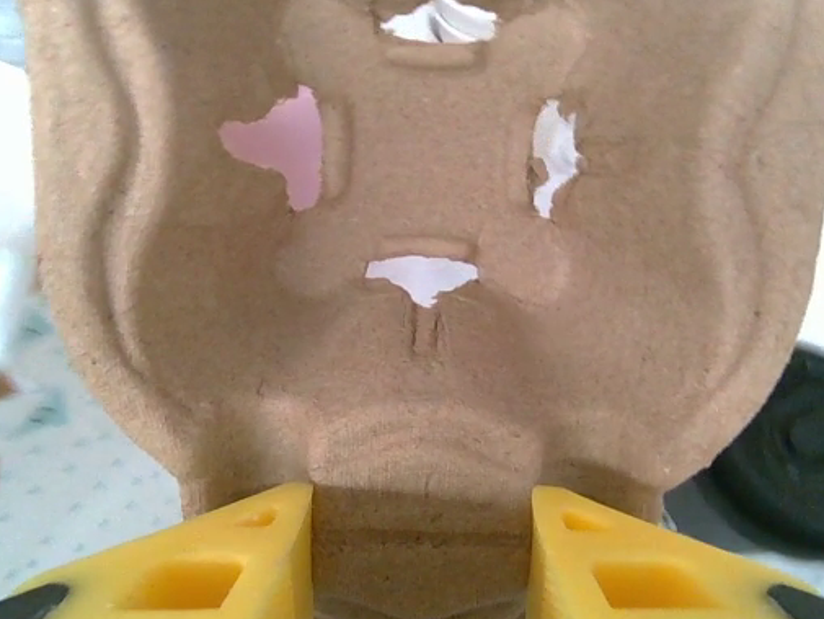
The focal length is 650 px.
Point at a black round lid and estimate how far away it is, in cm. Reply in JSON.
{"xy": [816, 448], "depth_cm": 24.9}
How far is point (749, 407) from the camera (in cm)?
9.2
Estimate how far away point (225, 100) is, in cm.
9.5
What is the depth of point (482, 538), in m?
0.092
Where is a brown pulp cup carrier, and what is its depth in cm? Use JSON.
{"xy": [433, 187], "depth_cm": 11.5}
